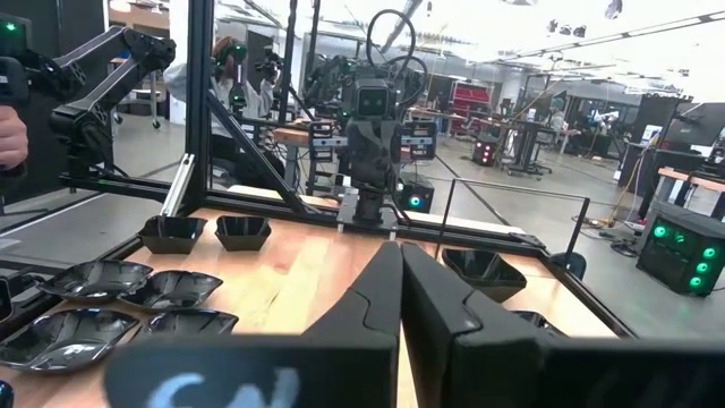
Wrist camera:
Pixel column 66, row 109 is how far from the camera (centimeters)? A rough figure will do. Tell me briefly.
The estimated depth of pixel column 66, row 109 from the camera is 66 centimeters.
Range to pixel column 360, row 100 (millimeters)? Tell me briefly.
From the viewpoint of this photo, pixel column 360, row 100 is 524 millimeters away.
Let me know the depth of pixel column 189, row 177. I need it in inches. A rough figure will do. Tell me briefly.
The range from the camera to pixel column 189, row 177 is 27 inches.
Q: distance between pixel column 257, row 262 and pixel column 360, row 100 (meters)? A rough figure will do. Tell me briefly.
Pixel column 257, row 262 and pixel column 360, row 100 sit about 0.28 meters from each other.
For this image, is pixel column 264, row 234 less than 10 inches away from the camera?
No
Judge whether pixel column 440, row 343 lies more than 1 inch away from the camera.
Yes
